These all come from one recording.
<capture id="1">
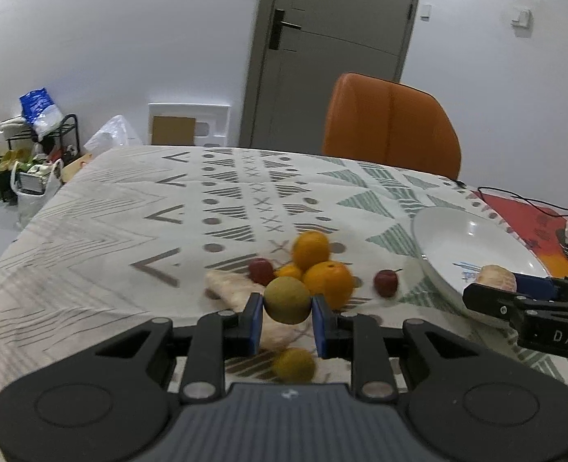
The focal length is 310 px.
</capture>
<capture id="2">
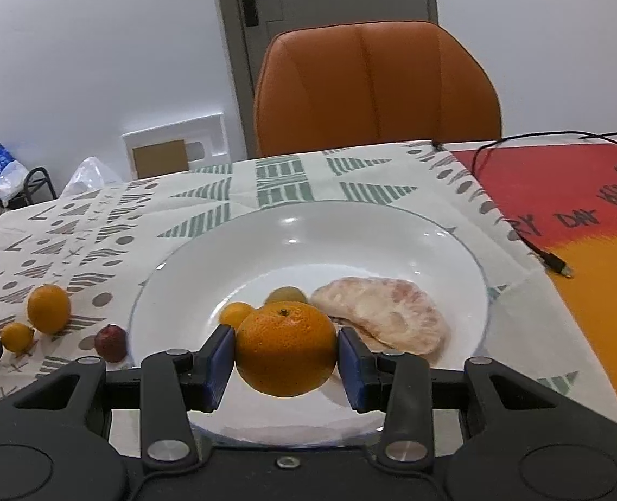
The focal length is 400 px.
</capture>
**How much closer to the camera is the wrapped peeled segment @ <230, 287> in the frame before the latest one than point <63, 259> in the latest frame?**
137 mm

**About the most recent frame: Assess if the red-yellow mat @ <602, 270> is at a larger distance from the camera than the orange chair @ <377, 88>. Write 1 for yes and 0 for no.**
0

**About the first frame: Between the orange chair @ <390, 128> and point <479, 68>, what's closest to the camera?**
the orange chair @ <390, 128>

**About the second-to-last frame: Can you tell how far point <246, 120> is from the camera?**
roughly 1623 mm

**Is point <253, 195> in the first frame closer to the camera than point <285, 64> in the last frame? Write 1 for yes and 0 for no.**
1

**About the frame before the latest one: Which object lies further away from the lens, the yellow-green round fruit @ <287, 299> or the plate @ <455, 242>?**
the plate

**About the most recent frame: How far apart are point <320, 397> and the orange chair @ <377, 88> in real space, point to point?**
roughly 676 mm

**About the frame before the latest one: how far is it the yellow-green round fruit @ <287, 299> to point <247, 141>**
roughly 1663 mm

